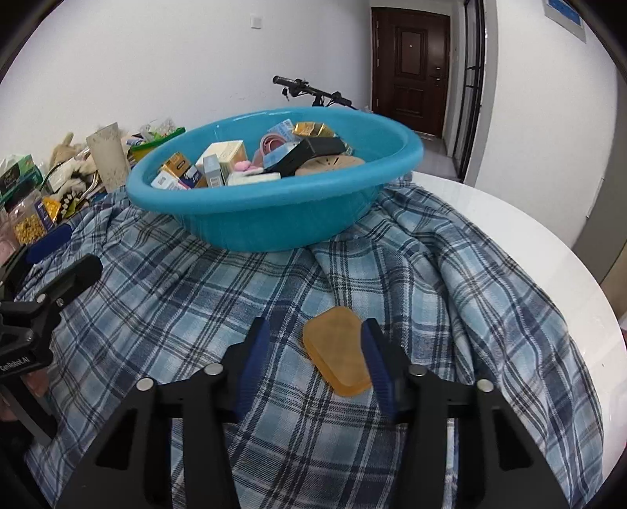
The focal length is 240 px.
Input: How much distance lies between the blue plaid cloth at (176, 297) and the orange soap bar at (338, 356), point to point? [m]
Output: about 0.157m
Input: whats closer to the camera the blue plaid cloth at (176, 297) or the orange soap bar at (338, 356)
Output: the orange soap bar
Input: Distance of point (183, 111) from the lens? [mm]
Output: about 730mm
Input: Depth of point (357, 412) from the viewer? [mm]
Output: about 129mm
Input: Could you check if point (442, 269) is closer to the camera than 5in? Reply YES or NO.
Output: NO
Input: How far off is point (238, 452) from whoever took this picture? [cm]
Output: about 11.0cm
